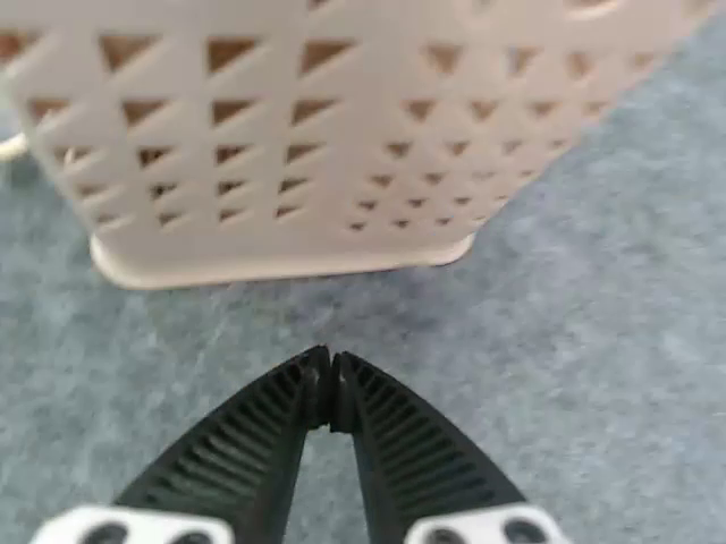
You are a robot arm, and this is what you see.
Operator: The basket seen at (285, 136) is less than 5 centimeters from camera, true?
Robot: No
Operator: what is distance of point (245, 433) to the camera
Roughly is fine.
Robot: Approximately 10 centimeters
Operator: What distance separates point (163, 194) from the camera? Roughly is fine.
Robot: Approximately 13 centimeters
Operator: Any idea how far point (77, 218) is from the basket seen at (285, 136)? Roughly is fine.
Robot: Approximately 11 centimeters
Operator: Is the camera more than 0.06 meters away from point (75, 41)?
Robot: Yes
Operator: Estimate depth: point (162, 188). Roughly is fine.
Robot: Approximately 13 centimeters
